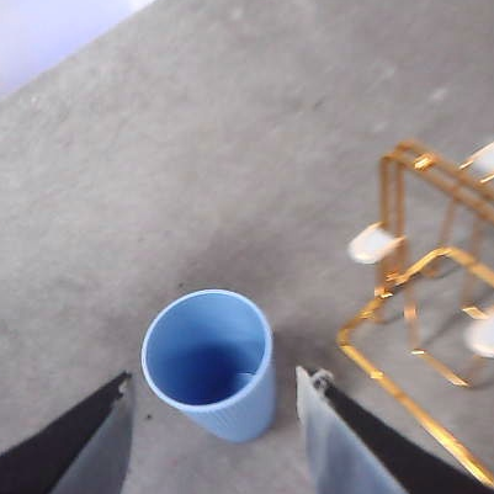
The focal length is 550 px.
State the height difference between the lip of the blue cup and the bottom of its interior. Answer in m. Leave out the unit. 0.102
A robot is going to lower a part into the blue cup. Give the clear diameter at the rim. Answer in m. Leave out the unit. 0.078
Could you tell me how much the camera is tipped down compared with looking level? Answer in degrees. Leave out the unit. 53
